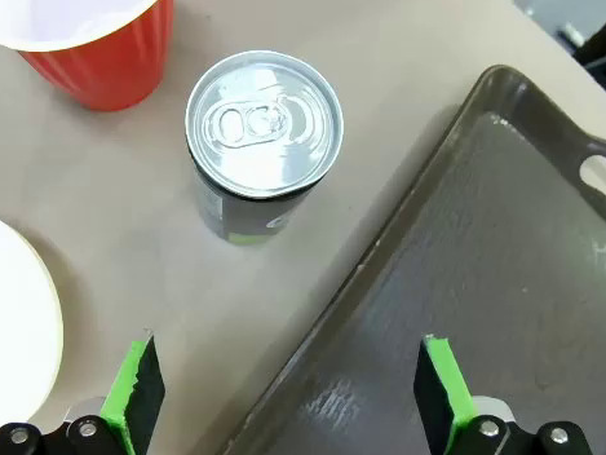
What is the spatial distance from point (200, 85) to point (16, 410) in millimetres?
165

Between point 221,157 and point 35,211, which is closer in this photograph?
point 221,157

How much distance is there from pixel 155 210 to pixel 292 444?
0.149 meters

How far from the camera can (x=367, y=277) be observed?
0.257 m

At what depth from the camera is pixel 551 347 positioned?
27.3cm

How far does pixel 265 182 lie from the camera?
144 millimetres

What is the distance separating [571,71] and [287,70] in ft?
0.927

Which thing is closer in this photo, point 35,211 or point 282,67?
point 282,67

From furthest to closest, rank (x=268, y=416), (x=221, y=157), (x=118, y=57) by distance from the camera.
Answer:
(x=268, y=416), (x=118, y=57), (x=221, y=157)

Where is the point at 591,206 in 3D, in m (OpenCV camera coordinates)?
(0.209, -0.014, 0.296)

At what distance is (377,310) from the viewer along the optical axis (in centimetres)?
25.8

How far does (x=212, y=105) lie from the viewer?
14.5cm

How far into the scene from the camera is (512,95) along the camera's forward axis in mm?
281

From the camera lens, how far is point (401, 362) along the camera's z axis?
255 mm

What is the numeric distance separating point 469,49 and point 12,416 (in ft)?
1.153

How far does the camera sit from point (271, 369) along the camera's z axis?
0.812 ft

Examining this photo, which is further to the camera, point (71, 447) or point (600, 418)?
point (600, 418)

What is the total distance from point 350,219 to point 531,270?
0.126 m

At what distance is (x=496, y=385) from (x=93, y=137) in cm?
28.4

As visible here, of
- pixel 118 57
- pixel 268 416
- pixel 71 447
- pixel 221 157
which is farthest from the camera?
pixel 268 416

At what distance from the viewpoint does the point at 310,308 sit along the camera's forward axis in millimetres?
256

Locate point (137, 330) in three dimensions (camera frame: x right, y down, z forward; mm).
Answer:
(-89, 56, 238)

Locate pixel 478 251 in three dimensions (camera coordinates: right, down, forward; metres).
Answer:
(0.108, 0.015, 0.274)
